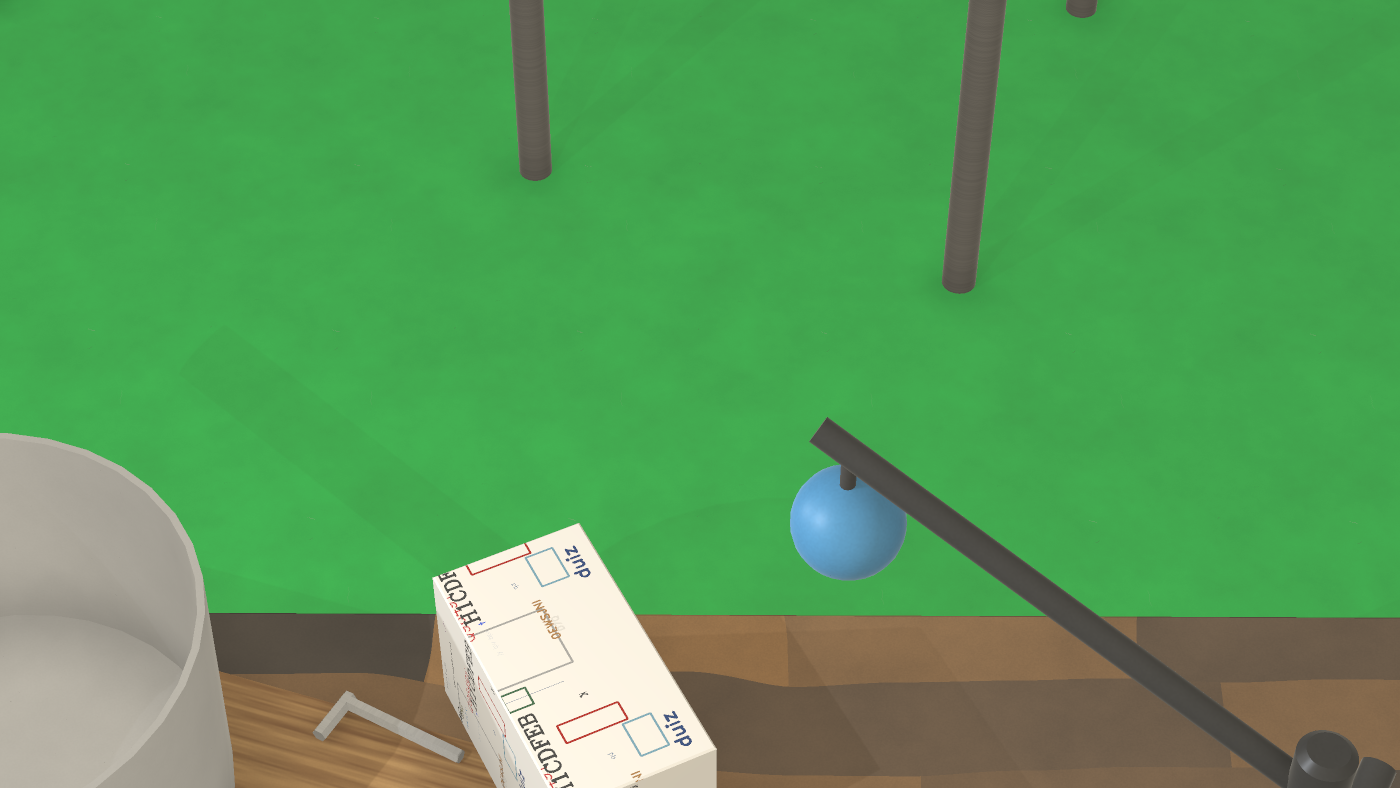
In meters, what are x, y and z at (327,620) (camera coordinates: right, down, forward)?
(-0.161, 0.098, 1.163)

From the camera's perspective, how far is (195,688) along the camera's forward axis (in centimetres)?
101.0

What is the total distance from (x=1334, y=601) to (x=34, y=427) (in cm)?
100.8

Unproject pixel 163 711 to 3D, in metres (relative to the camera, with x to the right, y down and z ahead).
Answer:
(-0.197, 0.117, 0.988)

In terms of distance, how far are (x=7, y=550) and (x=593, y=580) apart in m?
0.253

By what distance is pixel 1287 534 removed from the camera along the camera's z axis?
2.038 m

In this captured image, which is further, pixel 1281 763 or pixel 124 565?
pixel 124 565

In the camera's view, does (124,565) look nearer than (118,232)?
Yes

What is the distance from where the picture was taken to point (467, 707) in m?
1.103

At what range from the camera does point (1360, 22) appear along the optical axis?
2449 millimetres

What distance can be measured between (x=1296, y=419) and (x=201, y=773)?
1.274 meters

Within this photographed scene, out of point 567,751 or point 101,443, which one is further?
point 101,443

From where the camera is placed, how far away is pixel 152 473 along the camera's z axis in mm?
2076

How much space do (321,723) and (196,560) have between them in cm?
11.5

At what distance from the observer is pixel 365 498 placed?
2.060 meters

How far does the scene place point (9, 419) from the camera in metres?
2.114

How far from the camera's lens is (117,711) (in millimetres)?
1124
